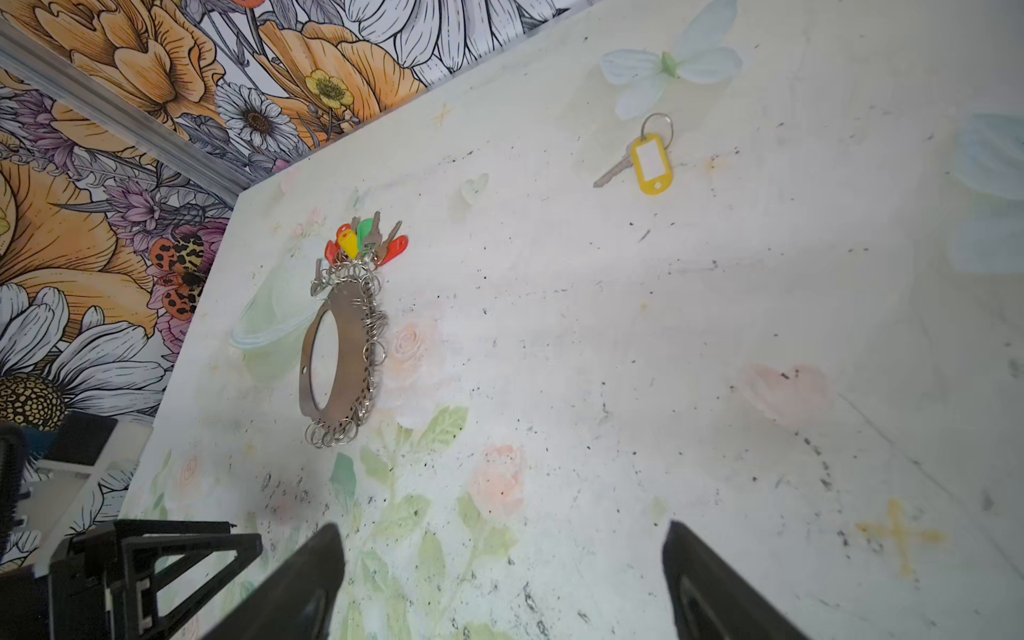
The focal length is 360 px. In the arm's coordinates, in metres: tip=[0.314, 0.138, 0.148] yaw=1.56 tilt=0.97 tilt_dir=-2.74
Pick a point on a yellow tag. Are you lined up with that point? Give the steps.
Yellow tag: at (648, 154)
Spot straight below the gripper: (621, 515)
Offset right in the picture ≈ 0.052 m
Offset up in the picture ≈ 0.234 m
Picture right, in the arm's axes = (cos(yaw), sin(yaw)) = (cos(1.56), sin(1.56)) = (0.011, 1.000)
Picture up, in the arm's axes = (-sin(yaw), cos(yaw)) = (-1.000, 0.011)
Move = offset right * picture right + offset up * picture up = 0.052 * (0.011, 1.000) + 0.234 * (-1.000, 0.011) = (-0.233, 0.055) m
New position = tip + move = (0.314, 0.138) + (-0.233, 0.055) = (0.081, 0.193) m
Length of the move = sqrt((-0.233)^2 + 0.055^2) = 0.239 m
Lined up (within 0.02 m)? 0.239 >= 0.02, so no
